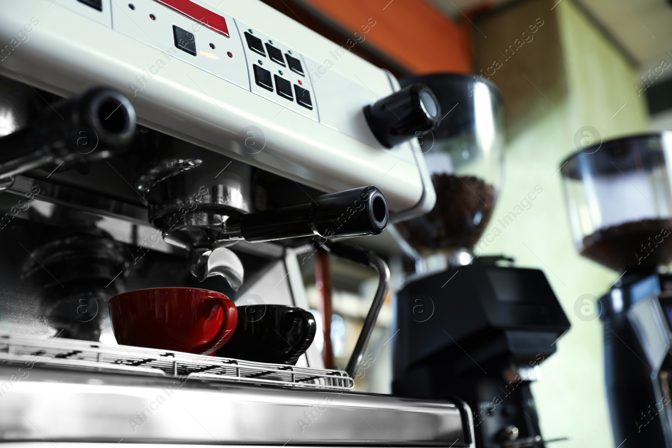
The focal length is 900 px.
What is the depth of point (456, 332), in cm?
98.8
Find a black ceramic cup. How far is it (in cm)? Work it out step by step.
Location: (271, 334)
Edge pixels: (217, 350), (315, 326)
Apparent size = sqrt((315 - 217)^2 + (350 - 326)^2) = 101 px
Actual size ≈ 9.1 cm
Distance from the camera = focal length * actual size / apparent size = 900 * 9.1 / 101 = 81.1 cm
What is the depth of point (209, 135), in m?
0.750
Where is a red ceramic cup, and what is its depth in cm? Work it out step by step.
Location: (173, 318)
Edge pixels: (109, 315), (236, 321)
Apparent size = sqrt((236 - 109)^2 + (321 - 315)^2) = 127 px
Actual size ≈ 10.4 cm
Distance from the camera = focal length * actual size / apparent size = 900 * 10.4 / 127 = 73.7 cm
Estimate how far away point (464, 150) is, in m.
1.334
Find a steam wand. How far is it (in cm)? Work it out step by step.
Location: (377, 299)
Edge pixels: (354, 377), (363, 250)
Apparent size = sqrt((363 - 354)^2 + (377 - 250)^2) = 127 px
Actual size ≈ 13.0 cm
Distance from the camera = focal length * actual size / apparent size = 900 * 13.0 / 127 = 92.1 cm
